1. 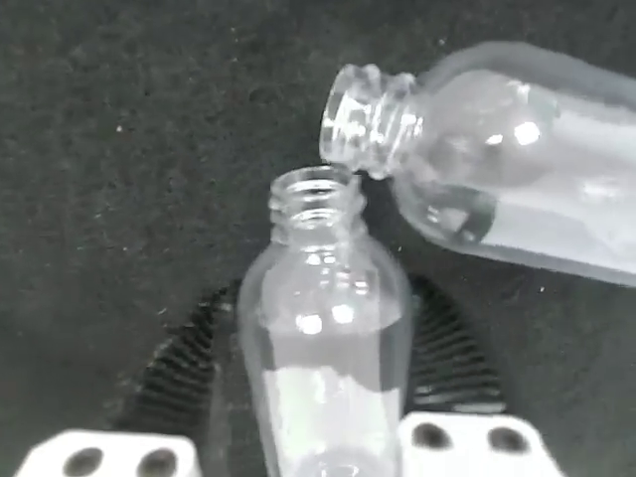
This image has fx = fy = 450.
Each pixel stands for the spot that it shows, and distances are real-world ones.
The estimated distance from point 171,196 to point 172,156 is 1 centimetre.
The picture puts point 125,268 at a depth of 12 centimetres.
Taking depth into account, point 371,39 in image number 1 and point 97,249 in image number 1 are 8 centimetres apart.
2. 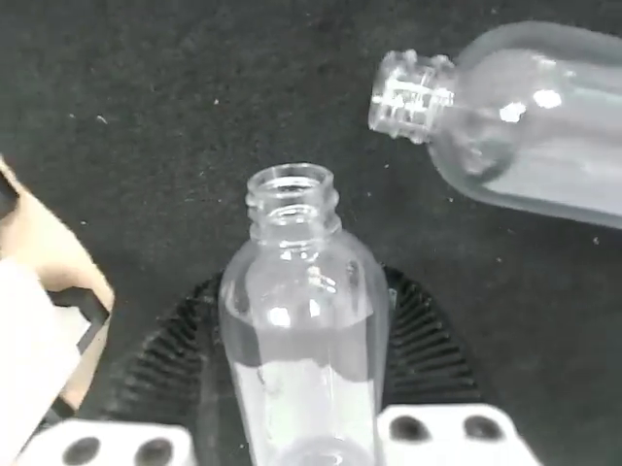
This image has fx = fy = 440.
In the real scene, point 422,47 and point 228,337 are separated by 9 centimetres, point to point.
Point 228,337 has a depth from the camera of 11 centimetres.
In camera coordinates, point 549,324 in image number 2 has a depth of 16 centimetres.
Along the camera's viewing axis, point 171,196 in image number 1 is 11 centimetres out.
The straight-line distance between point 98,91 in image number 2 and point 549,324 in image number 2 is 17 centimetres.
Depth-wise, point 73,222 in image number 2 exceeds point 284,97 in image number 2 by 2 centimetres.
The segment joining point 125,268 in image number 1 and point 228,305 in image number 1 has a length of 3 centimetres.
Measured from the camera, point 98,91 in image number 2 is 13 centimetres away.
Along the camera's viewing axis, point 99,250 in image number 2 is 15 centimetres out.
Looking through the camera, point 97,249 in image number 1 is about 12 centimetres away.
